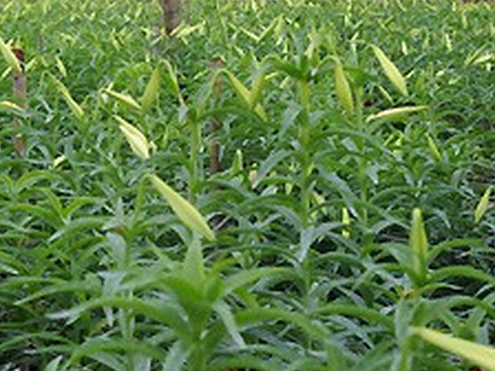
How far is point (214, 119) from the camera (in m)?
2.682
